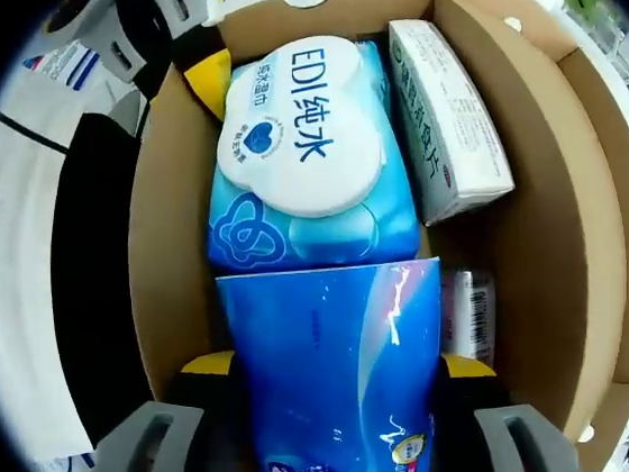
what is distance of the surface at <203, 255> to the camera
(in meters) about 0.112 m
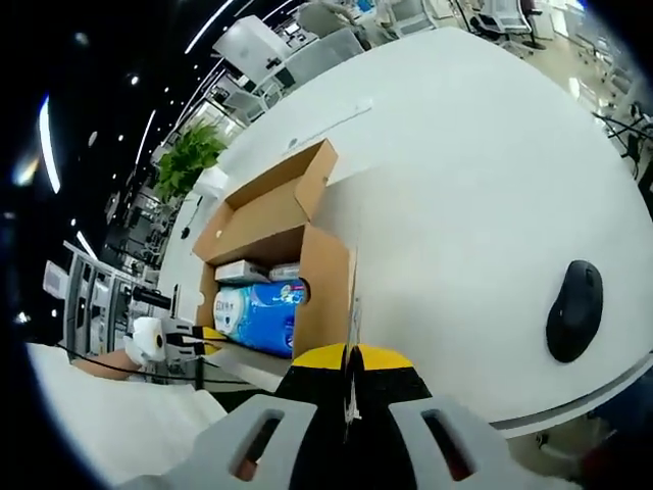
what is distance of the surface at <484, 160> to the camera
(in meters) about 0.231 m
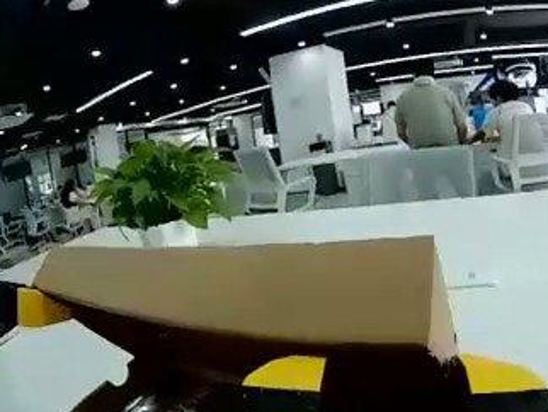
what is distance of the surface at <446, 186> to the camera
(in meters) about 1.209 m
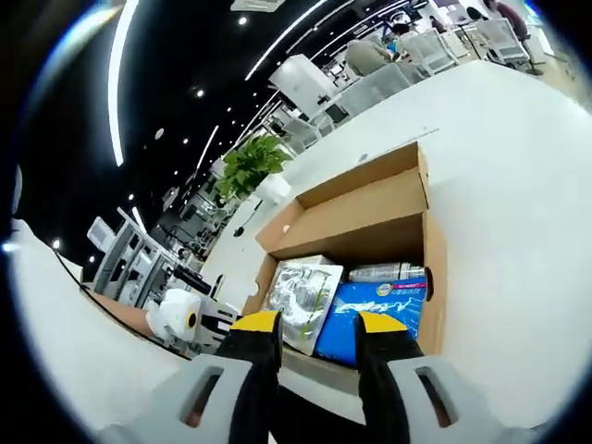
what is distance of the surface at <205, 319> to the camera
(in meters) about 0.249 m
